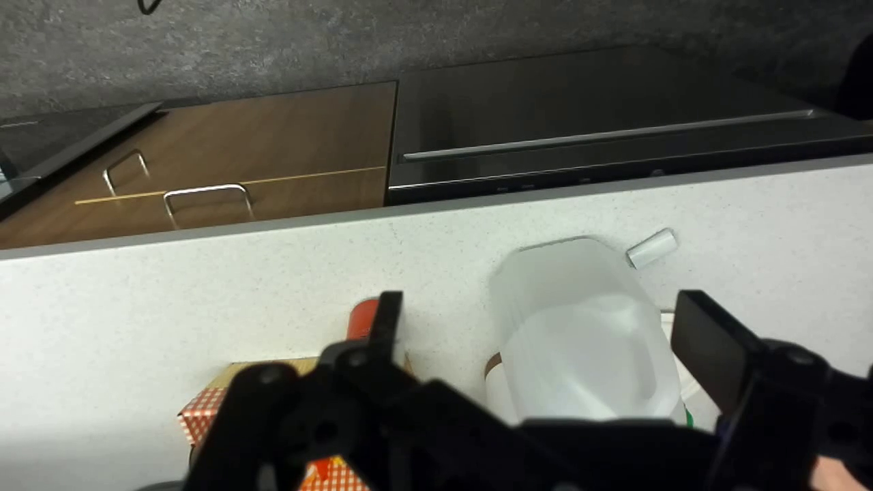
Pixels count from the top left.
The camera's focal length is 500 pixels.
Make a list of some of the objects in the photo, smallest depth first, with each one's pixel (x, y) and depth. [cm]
1. translucent plastic container: [582, 338]; 44.5 cm
2. small white cylinder: [663, 243]; 57.9 cm
3. black oven: [621, 113]; 77.0 cm
4. wooden drawer cabinet: [326, 151]; 83.2 cm

